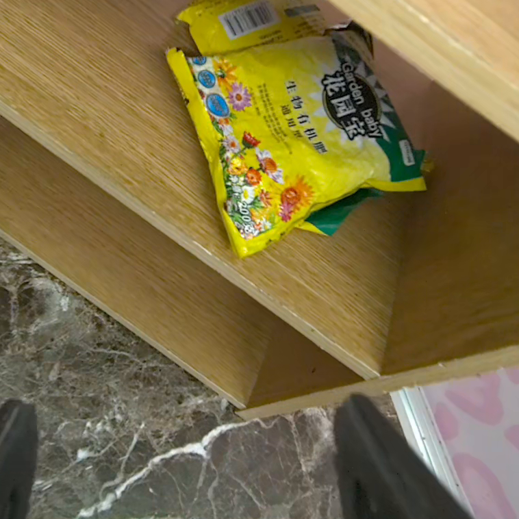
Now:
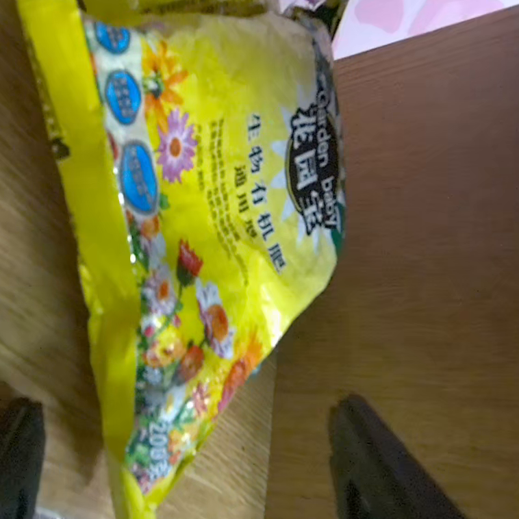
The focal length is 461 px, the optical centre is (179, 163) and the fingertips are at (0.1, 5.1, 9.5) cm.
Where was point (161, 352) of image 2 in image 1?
[234, 168]
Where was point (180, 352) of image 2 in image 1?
[244, 170]
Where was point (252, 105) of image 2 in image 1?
[286, 76]
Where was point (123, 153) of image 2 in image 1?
[207, 97]
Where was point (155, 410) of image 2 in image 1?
[238, 195]
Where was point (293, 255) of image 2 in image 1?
[336, 148]
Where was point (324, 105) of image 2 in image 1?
[350, 70]
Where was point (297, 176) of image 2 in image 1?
[336, 110]
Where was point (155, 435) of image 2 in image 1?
[242, 209]
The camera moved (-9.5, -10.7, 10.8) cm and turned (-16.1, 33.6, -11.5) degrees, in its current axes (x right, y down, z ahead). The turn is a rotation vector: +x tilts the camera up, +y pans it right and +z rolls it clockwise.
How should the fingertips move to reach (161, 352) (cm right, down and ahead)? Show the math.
Same point in image 1: (234, 168)
Lens distortion: small
Corrected for the turn = (234, 168) rotated by (16.1, -33.6, 11.5) degrees = (-45, 7)
Disparity in y = 7 - 352 = -345 px
Pixels from centre = 7 - 163 = -156 px
Depth = (focal length * move down - pixels from centre * move ahead) / disparity = (461 * (-10.7) - (-156) * 10.8) / (-345) = (-4932.7 - (-1684.8)) / (-345) = -3247.9 / (-345) = 9.4 cm
Right of the camera ~ -0.4 cm
Down from the camera ~ 3.6 cm
From the fingertips = (right, down, depth) - fingertips = (-0.4, 3.6, 9.4) - (0.1, 5.1, 9.5) = (-0.5, -1.5, -0.1) cm
Between the fingers? maybe
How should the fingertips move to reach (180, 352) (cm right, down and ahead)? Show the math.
Same point in image 1: (244, 170)
Lens distortion: small
Corrected for the turn = (244, 170) rotated by (16.1, -33.6, 11.5) degrees = (-33, 13)
Disparity in y = 13 - 352 = -339 px
Pixels from centre = 13 - 163 = -150 px
Depth = (focal length * move down - pixels from centre * move ahead) / disparity = (461 * (-10.7) - (-150) * 10.8) / (-339) = (-4932.7 - (-1620)) / (-339) = -3312.7 / (-339) = 9.8 cm
Right of the camera ~ 0.0 cm
Down from the camera ~ 3.7 cm
From the fingertips = (right, down, depth) - fingertips = (0.0, 3.7, 9.8) - (0.1, 5.1, 9.5) = (-0.1, -1.4, 0.3) cm
Between the fingers? maybe
